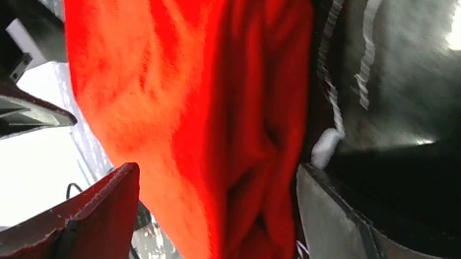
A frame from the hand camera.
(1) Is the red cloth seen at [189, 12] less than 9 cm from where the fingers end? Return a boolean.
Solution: true
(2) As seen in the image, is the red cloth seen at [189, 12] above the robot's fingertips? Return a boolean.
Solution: true
